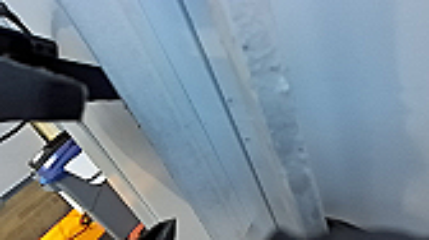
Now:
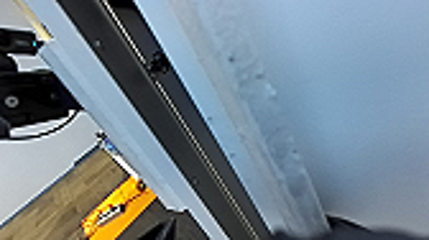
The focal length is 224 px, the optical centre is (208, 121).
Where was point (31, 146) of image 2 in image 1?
out of view
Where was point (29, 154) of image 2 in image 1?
out of view
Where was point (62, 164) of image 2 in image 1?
out of view
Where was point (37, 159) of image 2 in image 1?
out of view
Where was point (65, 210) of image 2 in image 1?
out of view
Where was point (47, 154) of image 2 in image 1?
out of view
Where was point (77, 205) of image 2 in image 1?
out of view
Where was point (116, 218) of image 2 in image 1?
out of view
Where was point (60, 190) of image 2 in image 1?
out of view
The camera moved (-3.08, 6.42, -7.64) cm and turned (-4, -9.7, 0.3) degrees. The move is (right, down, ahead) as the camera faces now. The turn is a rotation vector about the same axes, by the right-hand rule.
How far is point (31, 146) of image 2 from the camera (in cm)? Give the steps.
Same point in image 1: out of view, so can't triangulate
Estimated depth ≈ 179.3 cm
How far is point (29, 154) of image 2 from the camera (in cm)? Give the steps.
Same point in image 1: out of view, so can't triangulate
Estimated depth ≈ 178.4 cm
